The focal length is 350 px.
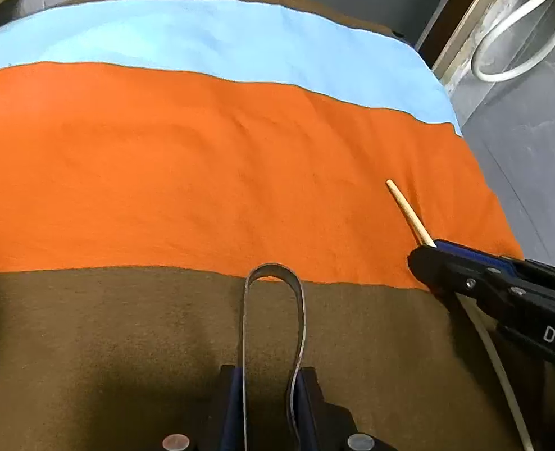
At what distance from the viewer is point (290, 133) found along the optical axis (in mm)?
203

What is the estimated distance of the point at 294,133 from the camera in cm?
20.3

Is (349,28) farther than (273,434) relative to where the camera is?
Yes

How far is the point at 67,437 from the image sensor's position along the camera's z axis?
8.2 cm

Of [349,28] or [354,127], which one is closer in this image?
[354,127]

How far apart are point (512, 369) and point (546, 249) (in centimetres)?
61.2

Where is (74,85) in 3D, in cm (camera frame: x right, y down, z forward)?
(-12.1, -9.3, 17.5)

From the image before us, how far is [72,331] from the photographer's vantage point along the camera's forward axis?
0.105 meters

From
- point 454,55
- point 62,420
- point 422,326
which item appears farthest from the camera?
point 454,55

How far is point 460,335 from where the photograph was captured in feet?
0.496

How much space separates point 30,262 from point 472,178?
301 mm

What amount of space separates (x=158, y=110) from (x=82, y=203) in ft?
0.244

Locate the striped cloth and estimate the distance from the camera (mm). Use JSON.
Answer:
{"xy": [172, 163], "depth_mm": 162}

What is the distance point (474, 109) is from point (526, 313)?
2.912 ft

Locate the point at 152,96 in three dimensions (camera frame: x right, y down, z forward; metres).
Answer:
(-0.072, -0.080, 0.188)

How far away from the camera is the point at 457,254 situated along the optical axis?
0.512ft

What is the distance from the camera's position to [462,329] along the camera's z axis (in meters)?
0.154

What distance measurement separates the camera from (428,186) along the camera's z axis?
22.1cm
